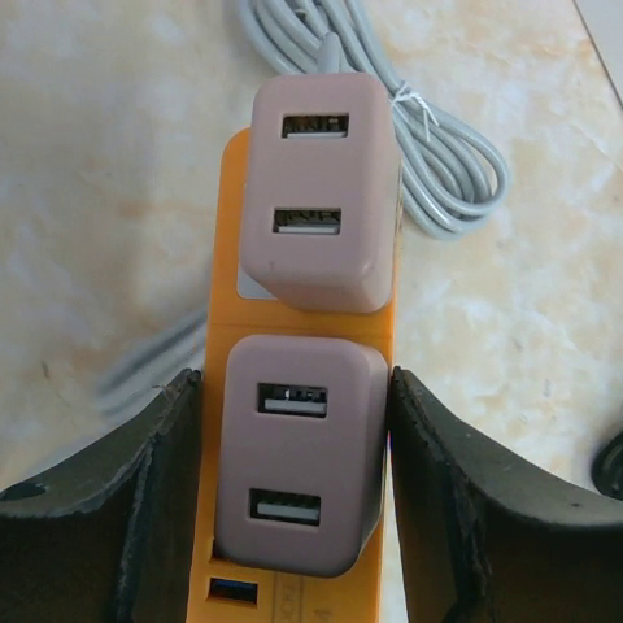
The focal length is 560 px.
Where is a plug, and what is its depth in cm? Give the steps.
Position in the image: (306, 383)
Endpoints: (293, 573), (310, 337)
Size in the image = sqrt((310 - 293)^2 + (573 - 337)^2) = 237 px
Physical size ≈ 4.9 cm
Distance from the camera = focal length * physical size / size in the image = 560 * 4.9 / 237 = 11.6 cm
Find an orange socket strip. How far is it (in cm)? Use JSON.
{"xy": [295, 597], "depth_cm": 13.5}
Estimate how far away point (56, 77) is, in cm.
24.2
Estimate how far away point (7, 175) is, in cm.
23.7
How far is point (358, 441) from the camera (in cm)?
11.8
